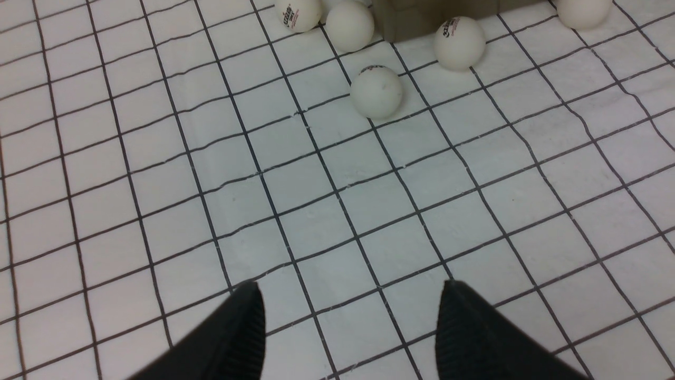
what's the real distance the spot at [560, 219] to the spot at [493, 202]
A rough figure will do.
5 cm.
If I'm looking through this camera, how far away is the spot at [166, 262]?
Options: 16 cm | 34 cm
34 cm
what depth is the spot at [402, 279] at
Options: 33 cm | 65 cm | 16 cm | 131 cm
33 cm
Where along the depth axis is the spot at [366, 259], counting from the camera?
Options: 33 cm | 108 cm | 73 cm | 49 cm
33 cm
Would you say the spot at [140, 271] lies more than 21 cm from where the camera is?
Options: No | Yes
Yes
